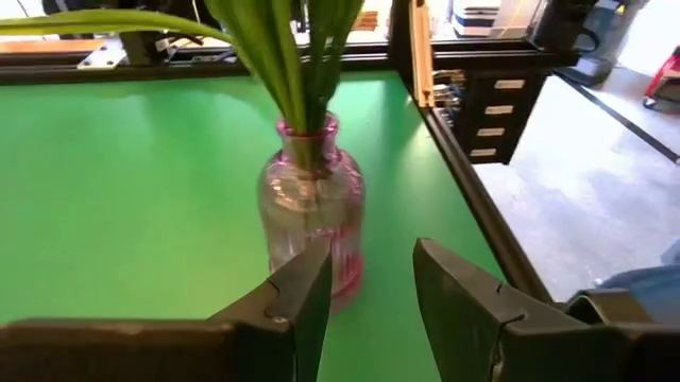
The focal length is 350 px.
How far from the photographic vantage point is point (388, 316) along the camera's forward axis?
0.743ft

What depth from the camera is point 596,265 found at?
1211 mm

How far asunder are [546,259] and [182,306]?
4.334 feet

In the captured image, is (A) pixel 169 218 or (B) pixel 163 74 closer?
(A) pixel 169 218

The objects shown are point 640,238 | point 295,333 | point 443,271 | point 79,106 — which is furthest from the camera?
point 640,238

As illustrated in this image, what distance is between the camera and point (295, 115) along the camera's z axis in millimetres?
135

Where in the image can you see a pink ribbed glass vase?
[311, 212]

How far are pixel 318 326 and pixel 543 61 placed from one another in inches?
22.33

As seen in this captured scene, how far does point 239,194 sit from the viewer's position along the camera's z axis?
31.2 cm

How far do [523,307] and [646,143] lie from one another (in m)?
2.322

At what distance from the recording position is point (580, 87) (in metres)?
2.272

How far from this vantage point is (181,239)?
10.79 inches

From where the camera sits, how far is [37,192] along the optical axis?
311 mm

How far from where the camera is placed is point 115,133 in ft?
1.248

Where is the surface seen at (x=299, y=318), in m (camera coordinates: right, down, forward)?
(-0.008, 0.022, 0.060)

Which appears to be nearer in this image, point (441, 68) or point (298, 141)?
point (298, 141)

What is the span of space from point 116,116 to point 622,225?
1685mm

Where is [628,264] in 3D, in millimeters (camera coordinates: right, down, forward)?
(1022, 251, 1218)
